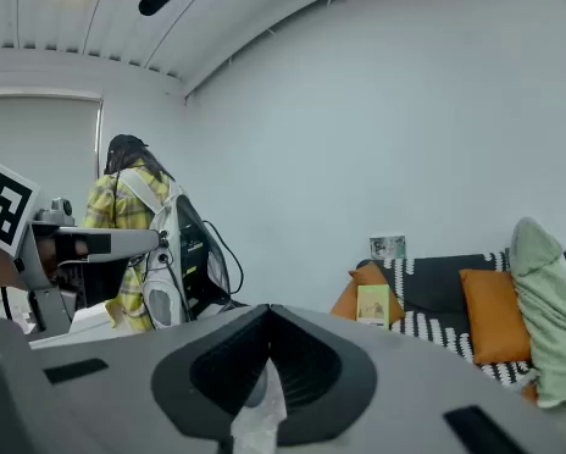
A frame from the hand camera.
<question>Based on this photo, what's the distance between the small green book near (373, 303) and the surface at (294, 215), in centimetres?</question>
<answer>82.3 centimetres</answer>
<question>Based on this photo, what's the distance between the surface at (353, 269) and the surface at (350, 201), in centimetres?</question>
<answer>45.4 centimetres</answer>
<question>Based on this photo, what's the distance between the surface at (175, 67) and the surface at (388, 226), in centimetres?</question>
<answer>283.5 centimetres</answer>
